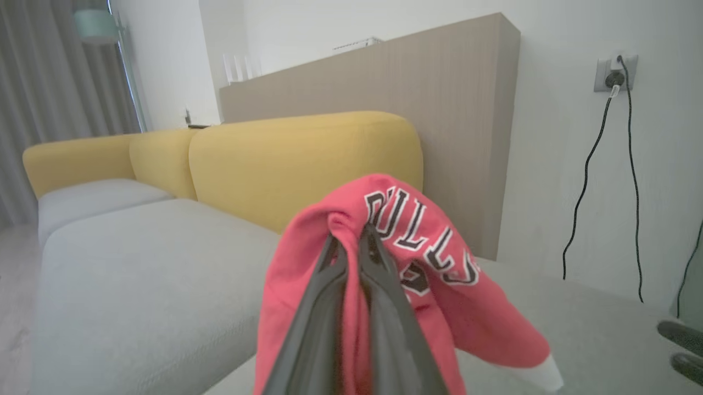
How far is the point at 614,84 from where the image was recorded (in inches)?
26.65

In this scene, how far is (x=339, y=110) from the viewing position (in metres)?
1.015

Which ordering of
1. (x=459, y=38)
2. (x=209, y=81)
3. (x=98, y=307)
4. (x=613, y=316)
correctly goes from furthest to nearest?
(x=209, y=81) → (x=459, y=38) → (x=98, y=307) → (x=613, y=316)

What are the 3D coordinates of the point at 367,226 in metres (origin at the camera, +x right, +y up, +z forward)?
(0.006, -0.006, 0.097)

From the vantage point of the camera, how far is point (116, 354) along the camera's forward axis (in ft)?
1.257

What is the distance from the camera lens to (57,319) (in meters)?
0.463

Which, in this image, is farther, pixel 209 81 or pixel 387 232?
pixel 209 81

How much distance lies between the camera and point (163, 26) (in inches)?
68.88

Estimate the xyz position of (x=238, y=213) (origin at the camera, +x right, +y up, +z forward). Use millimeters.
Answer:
(-457, -13, 1080)

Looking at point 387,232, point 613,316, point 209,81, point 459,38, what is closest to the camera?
point 387,232

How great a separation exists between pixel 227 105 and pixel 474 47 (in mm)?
1357

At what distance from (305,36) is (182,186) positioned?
100.0 cm

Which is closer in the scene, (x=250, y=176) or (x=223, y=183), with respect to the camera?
(x=250, y=176)

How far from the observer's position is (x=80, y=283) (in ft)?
1.833

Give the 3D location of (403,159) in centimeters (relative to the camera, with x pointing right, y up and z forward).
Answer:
(13.8, 13.5, 72.3)

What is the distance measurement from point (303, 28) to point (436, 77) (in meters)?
0.926

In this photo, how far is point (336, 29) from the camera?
3.964ft

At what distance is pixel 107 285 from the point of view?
540 millimetres

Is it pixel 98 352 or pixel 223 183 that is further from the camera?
pixel 223 183

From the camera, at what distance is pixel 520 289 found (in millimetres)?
443

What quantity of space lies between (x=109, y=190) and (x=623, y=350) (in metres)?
2.147

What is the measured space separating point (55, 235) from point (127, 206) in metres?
0.313

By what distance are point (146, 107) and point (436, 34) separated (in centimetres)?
277.2
